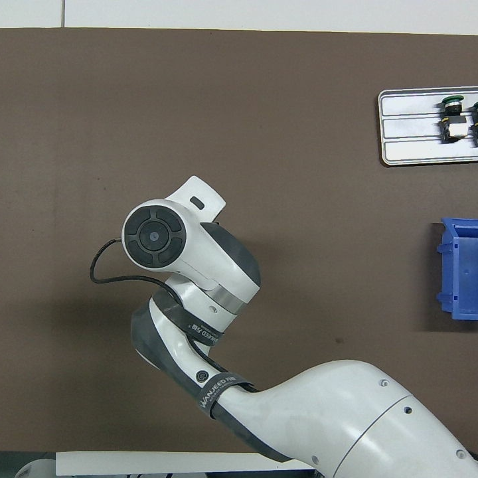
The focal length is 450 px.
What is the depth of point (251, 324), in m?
0.840
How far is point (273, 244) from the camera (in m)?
0.851
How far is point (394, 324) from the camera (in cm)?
84.1
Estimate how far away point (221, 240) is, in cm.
53.5
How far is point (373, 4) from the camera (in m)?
0.894
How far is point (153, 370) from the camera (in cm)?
83.2
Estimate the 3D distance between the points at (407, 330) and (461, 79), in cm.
49.2
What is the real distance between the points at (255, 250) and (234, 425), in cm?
42.8
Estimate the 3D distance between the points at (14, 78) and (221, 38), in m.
0.406
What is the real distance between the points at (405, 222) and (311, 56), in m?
0.367
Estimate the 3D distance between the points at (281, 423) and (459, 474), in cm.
15.3
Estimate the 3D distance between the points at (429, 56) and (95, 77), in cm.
64.8
